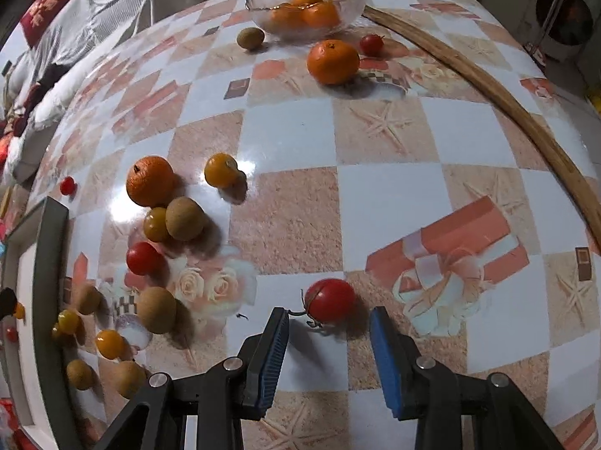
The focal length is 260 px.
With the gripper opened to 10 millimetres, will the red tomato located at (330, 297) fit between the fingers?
No.
